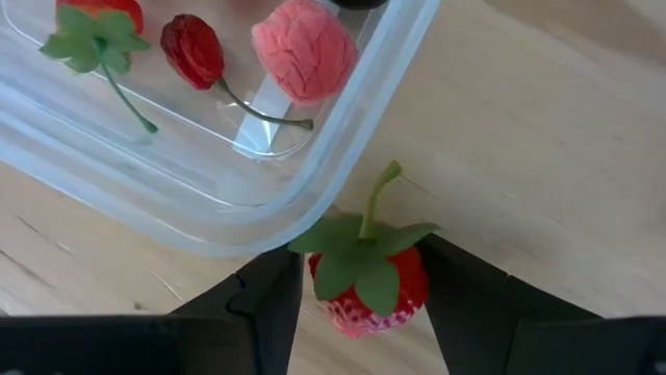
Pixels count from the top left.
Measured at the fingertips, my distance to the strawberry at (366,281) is 0.02 m.
